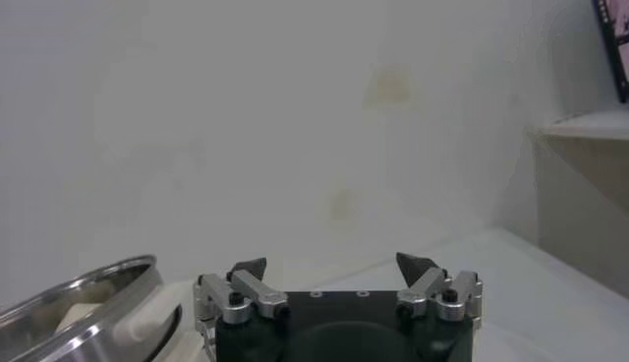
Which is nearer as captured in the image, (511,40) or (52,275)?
(511,40)

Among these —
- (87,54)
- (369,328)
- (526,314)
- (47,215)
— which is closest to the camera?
(369,328)

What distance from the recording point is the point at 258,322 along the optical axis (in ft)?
0.468

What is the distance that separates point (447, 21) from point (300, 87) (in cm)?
28.1

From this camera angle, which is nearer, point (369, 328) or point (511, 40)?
point (369, 328)

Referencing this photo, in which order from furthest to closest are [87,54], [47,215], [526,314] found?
[47,215] > [87,54] > [526,314]

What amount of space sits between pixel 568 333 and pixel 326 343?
0.363 metres

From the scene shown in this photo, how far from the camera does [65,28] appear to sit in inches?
21.57

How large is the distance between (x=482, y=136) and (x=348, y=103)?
0.258 meters

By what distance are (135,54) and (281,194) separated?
0.349m

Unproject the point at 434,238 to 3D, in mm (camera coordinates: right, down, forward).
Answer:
(228, 105, 636)

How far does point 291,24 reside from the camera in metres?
0.552

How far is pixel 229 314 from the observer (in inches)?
5.51

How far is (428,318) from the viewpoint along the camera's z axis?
0.144 meters

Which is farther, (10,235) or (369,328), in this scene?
(10,235)

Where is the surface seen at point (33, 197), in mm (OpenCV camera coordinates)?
(-531, 23, 604)

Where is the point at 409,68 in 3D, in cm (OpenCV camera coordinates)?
(16.1, -20.6, 57.5)

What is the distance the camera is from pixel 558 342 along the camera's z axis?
34.4 cm

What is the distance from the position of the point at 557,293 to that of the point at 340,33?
50.1 cm

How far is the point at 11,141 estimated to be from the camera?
58.5 cm

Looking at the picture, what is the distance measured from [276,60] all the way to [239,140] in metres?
0.154

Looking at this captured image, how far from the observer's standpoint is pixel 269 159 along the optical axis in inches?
23.44

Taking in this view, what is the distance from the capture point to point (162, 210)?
609 mm
